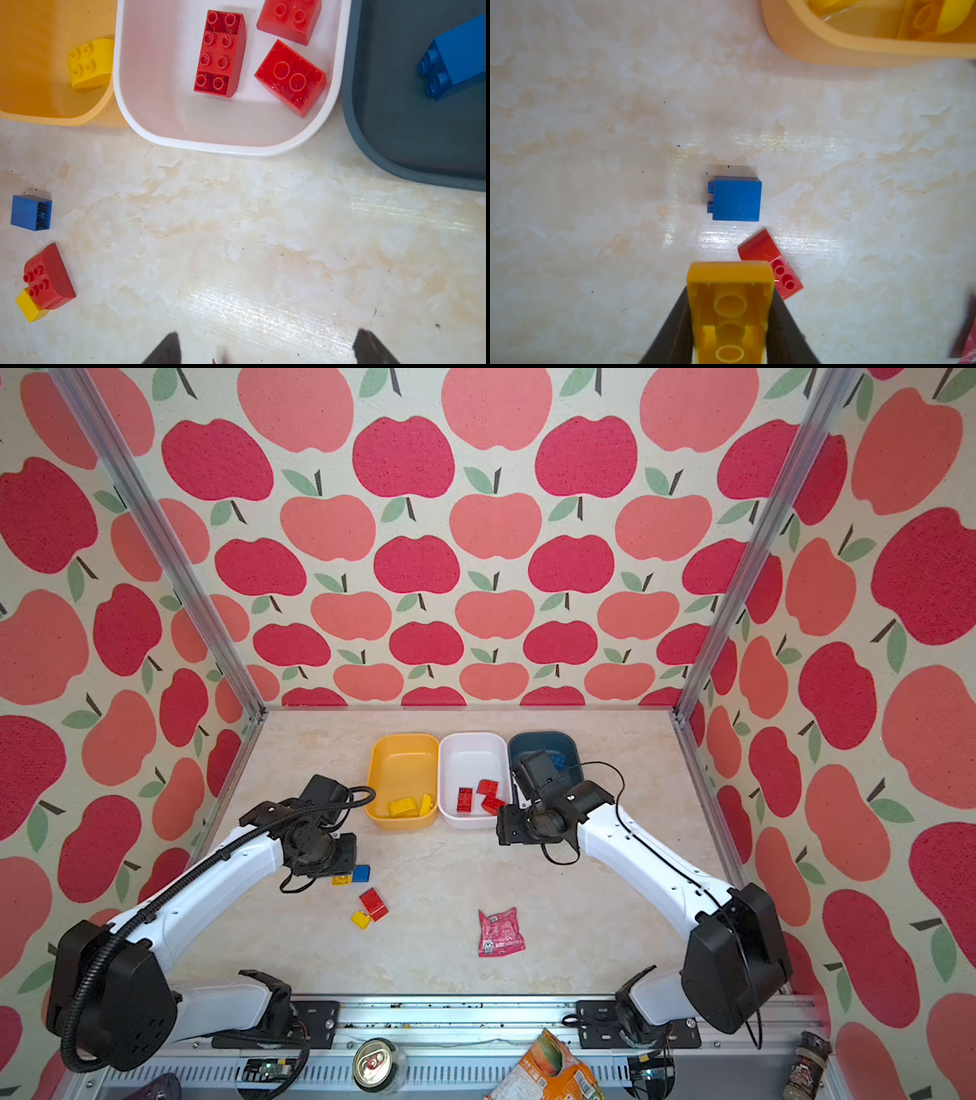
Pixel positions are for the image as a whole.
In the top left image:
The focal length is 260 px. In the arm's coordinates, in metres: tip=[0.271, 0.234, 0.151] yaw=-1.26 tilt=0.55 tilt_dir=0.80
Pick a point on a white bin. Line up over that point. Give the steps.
White bin: at (148, 106)
Going straight down, the gripper lands at: (310, 260)
Error right in the picture ≈ -0.123 m
Error up in the picture ≈ 0.121 m
Picture right, in the arm's axes = (cos(yaw), sin(yaw)) = (cos(-1.26), sin(-1.26)) = (0.306, -0.952)
Picture up, in the arm's axes = (-sin(yaw), cos(yaw)) = (0.952, 0.306)
Move = error right · picture right + error up · picture up = -0.123 · (0.306, -0.952) + 0.121 · (0.952, 0.306) = (0.078, 0.154) m
New position = tip + move = (0.271, 0.234) + (0.078, 0.154) = (0.349, 0.388) m
Distance to move = √(0.078² + 0.154²) = 0.173 m
Lined up before moving (within 0.02 m)? 0.173 ≥ 0.02, so no
